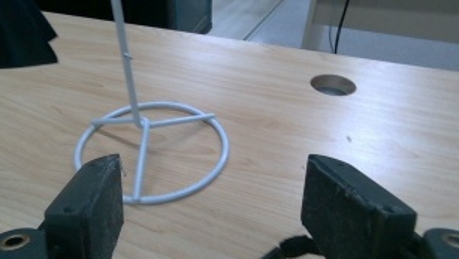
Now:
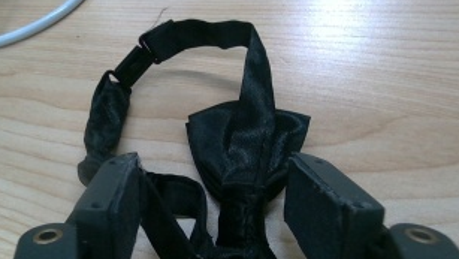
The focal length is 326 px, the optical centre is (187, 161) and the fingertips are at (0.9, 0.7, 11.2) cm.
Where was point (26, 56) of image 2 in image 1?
[171, 218]
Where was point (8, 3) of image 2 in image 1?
[153, 164]
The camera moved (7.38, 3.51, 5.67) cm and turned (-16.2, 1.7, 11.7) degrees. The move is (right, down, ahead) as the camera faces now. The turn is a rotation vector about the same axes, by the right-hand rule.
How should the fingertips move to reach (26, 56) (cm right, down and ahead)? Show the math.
Same point in image 1: (171, 218)
Lens distortion: small
Corrected for the turn = (171, 218) rotated by (16.2, -1.7, -11.7) degrees = (164, 129)
Disparity in x = 164 − 26 = 138 px
Pixels from centre = 164 − 187 = -23 px
Depth = (focal length × move right − pixels from centre × move ahead) ÷ disparity = (326 × 7.38 − (-23) × 5.67) ÷ 138 = (2405.88 − (-130.41)) ÷ 138 = 2536.29 ÷ 138 = 18.4 cm
Right of the camera = (x − centre x) × depth ÷ focal length = (26 − 187) × 18.4 ÷ 326 = -9.1 cm
Down from the camera = (y − centre y) × depth ÷ focal length = (56 − 161) × 18.4 ÷ 326 = -5.9 cm
From the fingertips = (right, down, depth) − fingertips = (-9.1, -5.9, 18.4) − (0.9, 0.7, 11.2) = (-10.0, -6.6, 7.2) cm
Between the fingers? no
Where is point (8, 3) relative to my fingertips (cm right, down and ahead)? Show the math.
Same point in image 1: (153, 164)
Lens distortion: small
Corrected for the turn = (153, 164) rotated by (16.2, -1.7, -11.7) degrees = (134, 78)
Disparity in x = 134 − 8 = 126 px
Pixels from centre = 134 − 187 = -53 px
Depth = (focal length × move right − pixels from centre × move ahead) ÷ disparity = (326 × 7.38 − (-53) × 5.67) ÷ 126 = (2405.88 − (-300.51)) ÷ 126 = 2706.39 ÷ 126 = 21.5 cm
Right of the camera ≈ -12.0 cm
Down from the camera ≈ -10.5 cm
From the fingertips = (right, down, depth) − fingertips = (-12.0, -10.5, 21.5) − (0.9, 0.7, 11.2) = (-12.9, -11.2, 10.3) cm
Between the fingers? no
